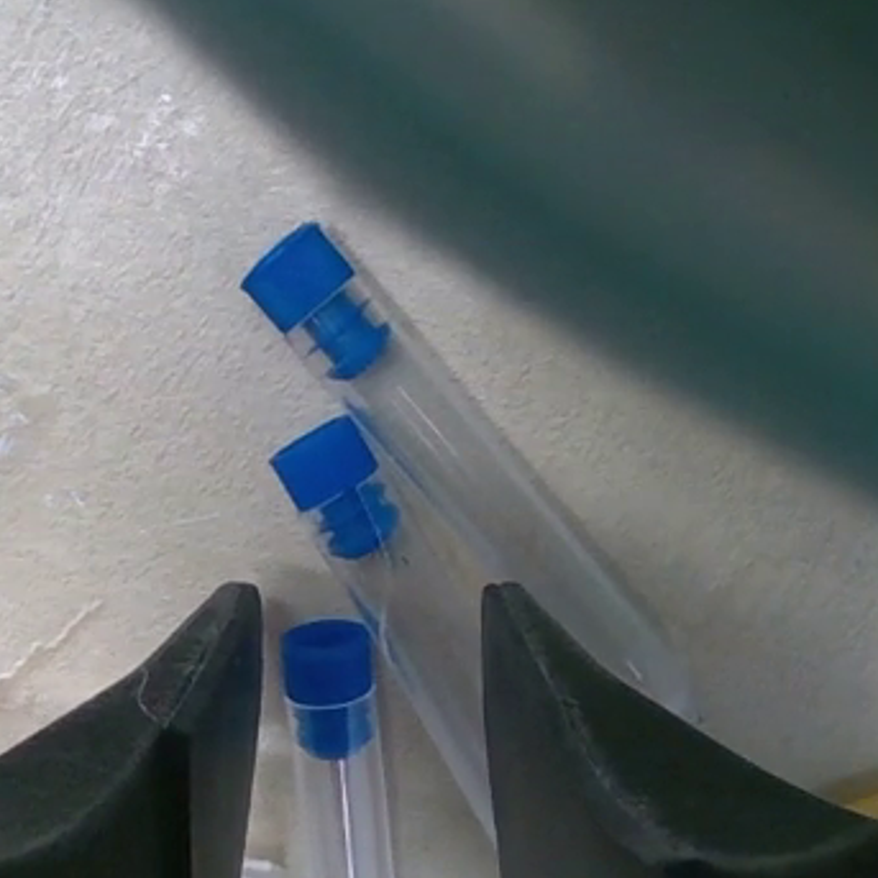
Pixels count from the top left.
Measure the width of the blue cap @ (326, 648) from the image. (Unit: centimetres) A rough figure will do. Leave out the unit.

1

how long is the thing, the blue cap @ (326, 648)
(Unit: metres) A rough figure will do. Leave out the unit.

0.02

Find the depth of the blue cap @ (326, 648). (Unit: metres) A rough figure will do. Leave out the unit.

0.15

